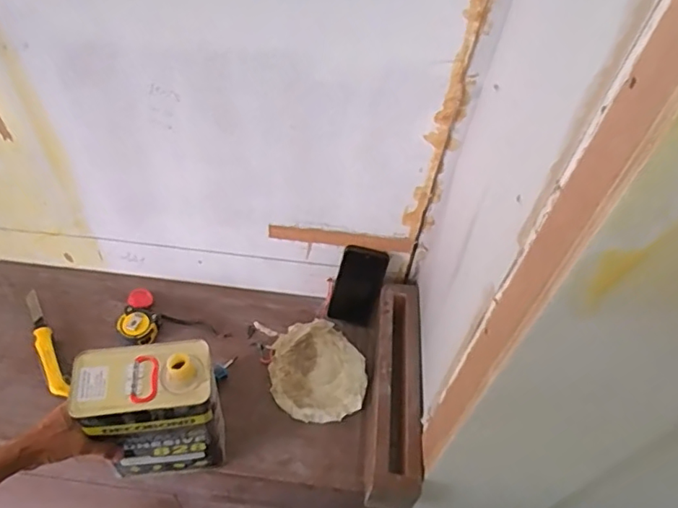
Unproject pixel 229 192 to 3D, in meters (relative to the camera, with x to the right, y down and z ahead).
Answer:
(-0.176, -0.099, 0.854)

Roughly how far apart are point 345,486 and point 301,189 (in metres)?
0.467

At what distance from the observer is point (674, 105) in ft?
0.954

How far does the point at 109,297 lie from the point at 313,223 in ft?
1.442

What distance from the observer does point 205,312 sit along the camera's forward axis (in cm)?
100.9

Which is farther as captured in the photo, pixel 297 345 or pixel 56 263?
pixel 56 263

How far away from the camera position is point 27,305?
96.1 cm

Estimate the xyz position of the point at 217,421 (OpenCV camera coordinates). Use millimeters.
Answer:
(-166, 230, 725)

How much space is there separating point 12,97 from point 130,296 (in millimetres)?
415

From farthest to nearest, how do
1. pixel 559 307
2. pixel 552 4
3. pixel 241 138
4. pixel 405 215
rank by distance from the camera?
pixel 405 215, pixel 241 138, pixel 552 4, pixel 559 307

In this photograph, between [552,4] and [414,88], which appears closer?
[552,4]

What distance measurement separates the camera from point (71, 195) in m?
0.904

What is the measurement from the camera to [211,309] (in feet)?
3.335

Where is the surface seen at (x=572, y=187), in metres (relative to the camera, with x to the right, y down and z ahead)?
(0.166, -0.047, 0.400)

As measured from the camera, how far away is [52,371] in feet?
2.936

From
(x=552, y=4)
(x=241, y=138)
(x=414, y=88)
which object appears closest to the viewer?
(x=552, y=4)

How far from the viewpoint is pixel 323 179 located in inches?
32.72

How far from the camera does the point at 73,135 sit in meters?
0.782

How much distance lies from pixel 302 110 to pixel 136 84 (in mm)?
227

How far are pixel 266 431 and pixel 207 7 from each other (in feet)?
2.094

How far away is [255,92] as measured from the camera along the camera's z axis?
71.0 centimetres

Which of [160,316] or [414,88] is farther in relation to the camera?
[160,316]

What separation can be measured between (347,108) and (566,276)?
42.0 cm
